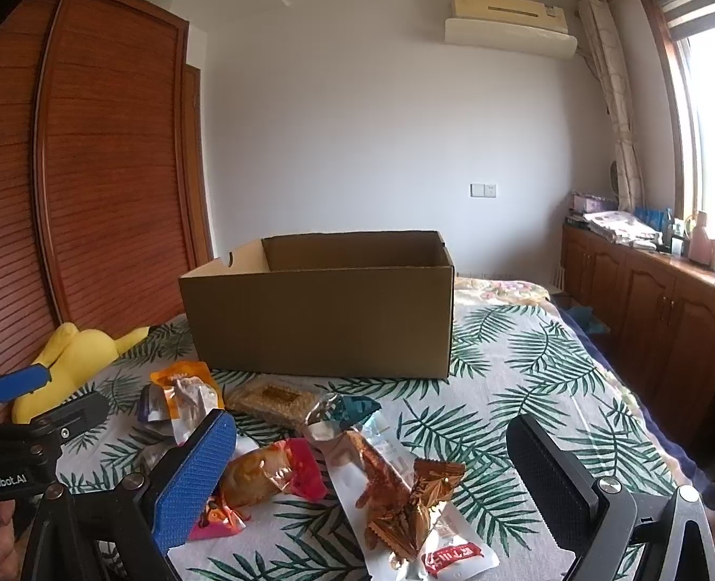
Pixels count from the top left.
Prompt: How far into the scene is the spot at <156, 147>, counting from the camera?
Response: That's 103.1 centimeters.

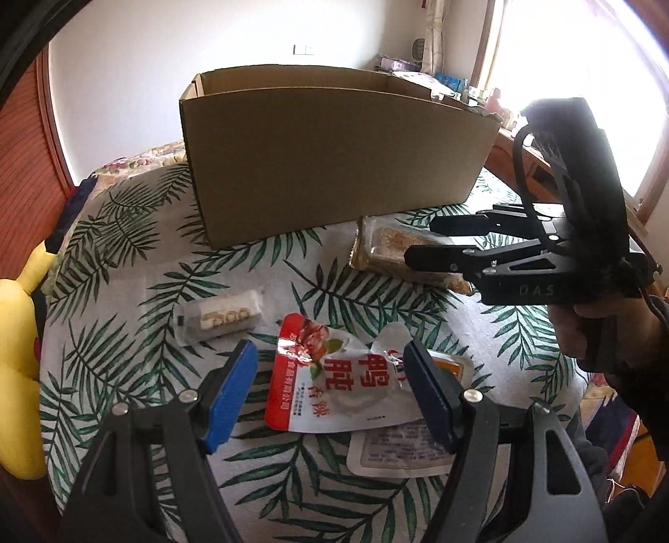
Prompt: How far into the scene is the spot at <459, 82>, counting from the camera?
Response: That's 130.1 centimeters.

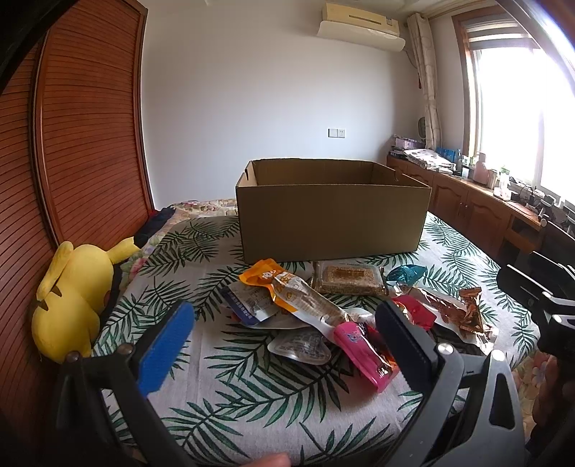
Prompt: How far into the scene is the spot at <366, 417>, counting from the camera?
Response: That's 13.0 centimeters.

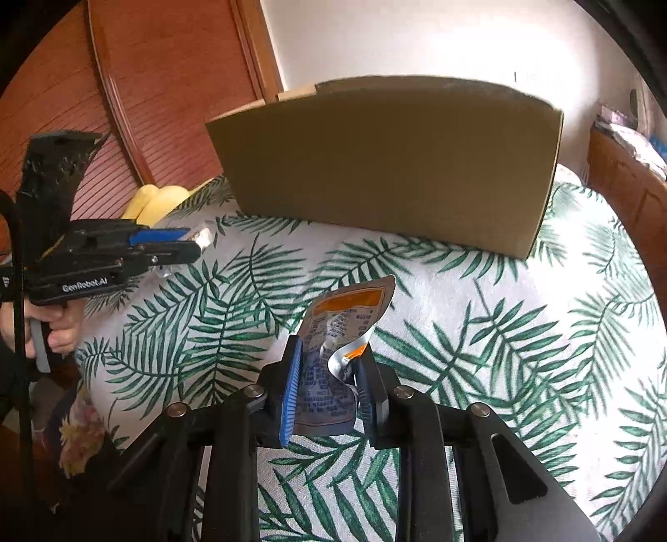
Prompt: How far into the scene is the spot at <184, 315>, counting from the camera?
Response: That's 19.4 centimeters.

